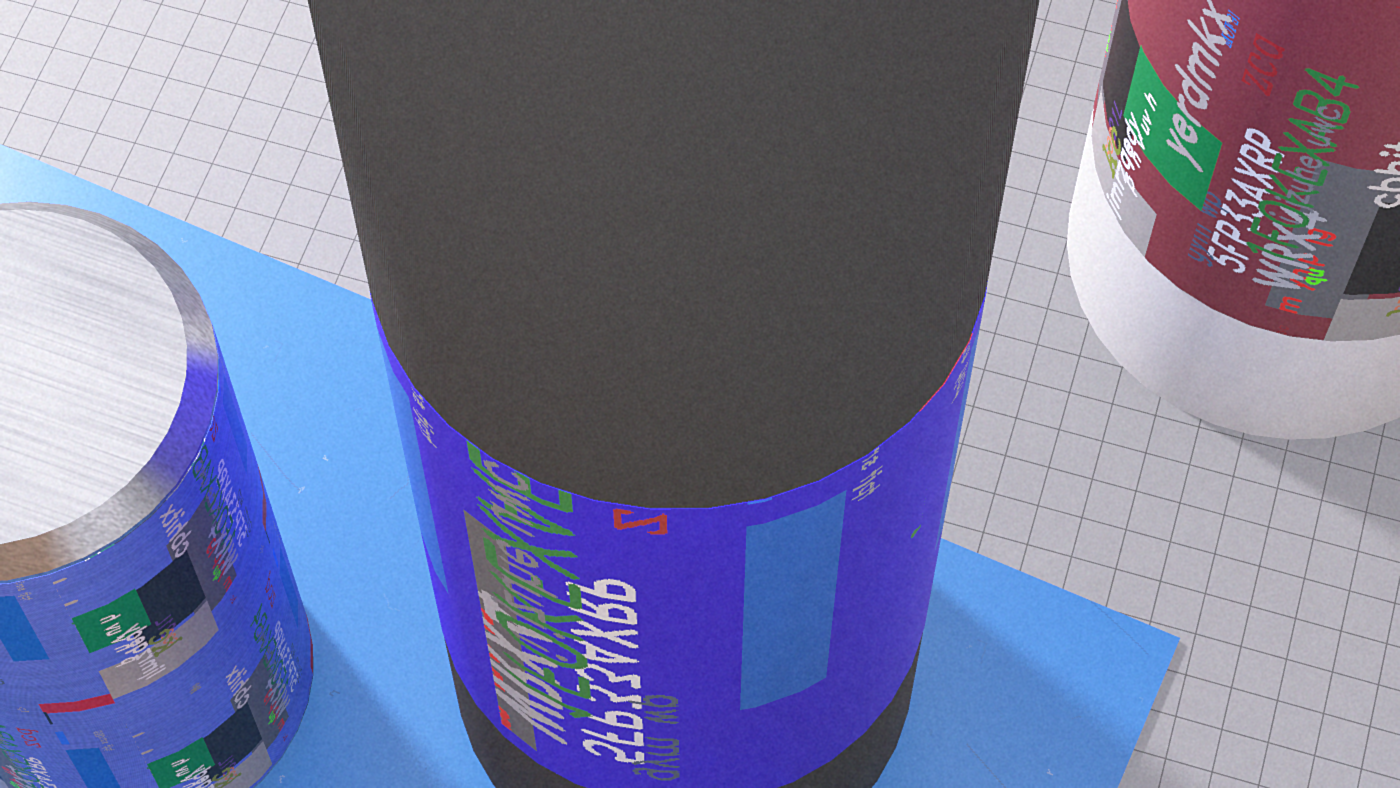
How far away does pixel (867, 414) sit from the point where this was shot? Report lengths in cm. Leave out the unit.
34.5
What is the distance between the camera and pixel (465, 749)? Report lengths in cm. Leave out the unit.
50.1
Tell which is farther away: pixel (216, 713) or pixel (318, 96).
pixel (318, 96)
